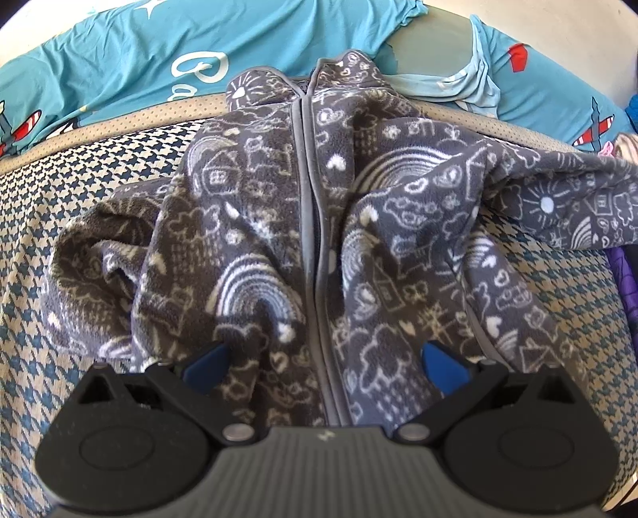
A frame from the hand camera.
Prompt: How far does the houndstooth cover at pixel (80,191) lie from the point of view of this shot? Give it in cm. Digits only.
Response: 22.0

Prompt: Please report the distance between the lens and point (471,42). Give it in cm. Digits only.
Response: 29.1

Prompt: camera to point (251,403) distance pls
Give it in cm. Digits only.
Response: 13.9

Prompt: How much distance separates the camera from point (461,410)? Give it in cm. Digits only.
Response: 6.5

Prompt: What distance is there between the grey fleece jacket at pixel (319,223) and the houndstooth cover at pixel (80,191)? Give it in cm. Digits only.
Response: 26.2

